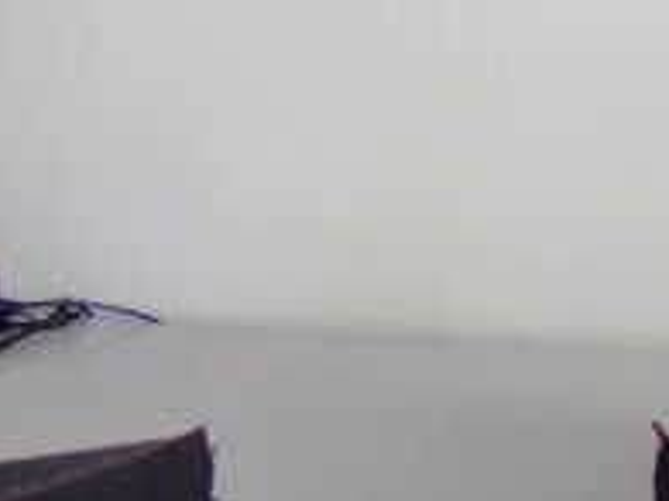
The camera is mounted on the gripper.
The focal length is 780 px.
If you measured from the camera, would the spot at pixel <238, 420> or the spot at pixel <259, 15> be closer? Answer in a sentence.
Between the spot at pixel <238, 420> and the spot at pixel <259, 15>, the one more in the foreground is the spot at pixel <238, 420>.
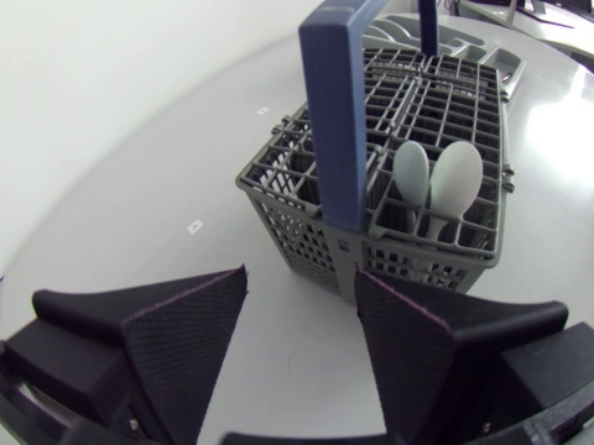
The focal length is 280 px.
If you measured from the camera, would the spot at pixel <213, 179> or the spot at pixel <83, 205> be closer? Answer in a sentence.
Between the spot at pixel <213, 179> and the spot at pixel <83, 205>, the one more in the foreground is the spot at pixel <213, 179>.
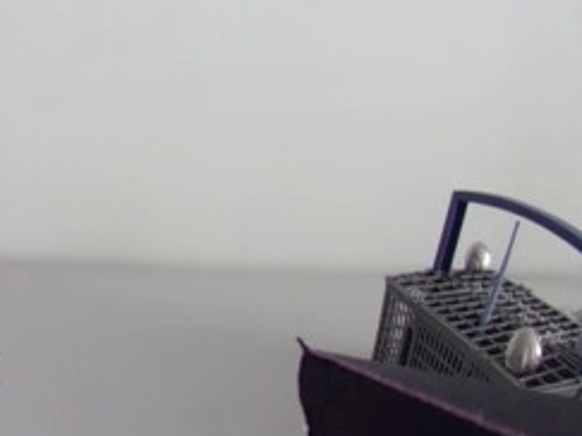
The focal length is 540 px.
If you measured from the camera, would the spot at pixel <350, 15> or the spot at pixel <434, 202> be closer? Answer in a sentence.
Between the spot at pixel <350, 15> and the spot at pixel <434, 202>, the one more in the foreground is the spot at pixel <350, 15>.
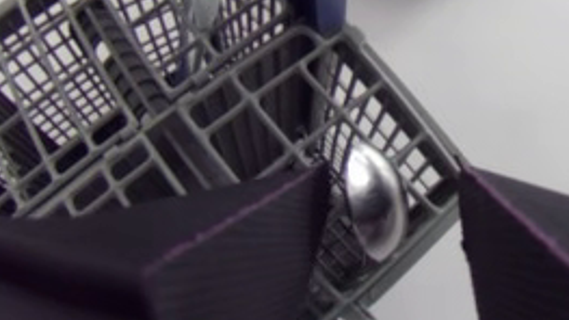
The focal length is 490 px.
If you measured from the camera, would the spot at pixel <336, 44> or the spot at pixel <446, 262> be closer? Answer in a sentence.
Between the spot at pixel <336, 44> and the spot at pixel <446, 262>, the one more in the foreground is the spot at pixel <336, 44>.
